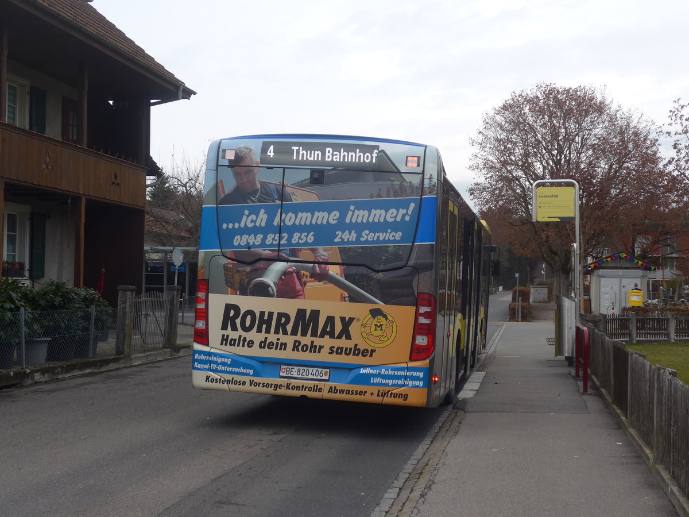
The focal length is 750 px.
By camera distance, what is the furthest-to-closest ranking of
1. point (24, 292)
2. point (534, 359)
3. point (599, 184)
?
1. point (599, 184)
2. point (534, 359)
3. point (24, 292)

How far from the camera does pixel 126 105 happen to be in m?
21.6

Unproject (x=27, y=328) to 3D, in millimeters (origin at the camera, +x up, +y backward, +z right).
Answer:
(-1103, -11734, -4973)

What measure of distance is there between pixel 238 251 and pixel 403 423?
294 cm

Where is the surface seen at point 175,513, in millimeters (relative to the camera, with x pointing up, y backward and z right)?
(-1708, -5008, -1127)

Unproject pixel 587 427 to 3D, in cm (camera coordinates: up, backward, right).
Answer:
(-190, -841, 273)

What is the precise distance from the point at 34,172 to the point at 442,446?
39.8 ft

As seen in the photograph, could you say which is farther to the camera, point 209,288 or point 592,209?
point 592,209

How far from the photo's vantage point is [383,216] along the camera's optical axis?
298 inches

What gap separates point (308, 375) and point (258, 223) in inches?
65.4

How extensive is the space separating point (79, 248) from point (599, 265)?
2561 centimetres

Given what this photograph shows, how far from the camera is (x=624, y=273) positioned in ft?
111

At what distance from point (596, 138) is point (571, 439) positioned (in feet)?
121

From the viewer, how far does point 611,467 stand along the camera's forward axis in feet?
20.9

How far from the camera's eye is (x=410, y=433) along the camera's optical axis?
8336mm

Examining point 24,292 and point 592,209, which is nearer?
point 24,292

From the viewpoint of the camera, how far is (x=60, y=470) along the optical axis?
241 inches

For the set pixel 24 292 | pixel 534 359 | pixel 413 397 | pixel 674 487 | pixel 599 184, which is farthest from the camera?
pixel 599 184

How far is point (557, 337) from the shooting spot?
57.6 ft

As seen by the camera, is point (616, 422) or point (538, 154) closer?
point (616, 422)

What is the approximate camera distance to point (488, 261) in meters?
17.9

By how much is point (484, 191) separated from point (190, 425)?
3775cm

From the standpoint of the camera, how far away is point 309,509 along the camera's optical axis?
5230mm
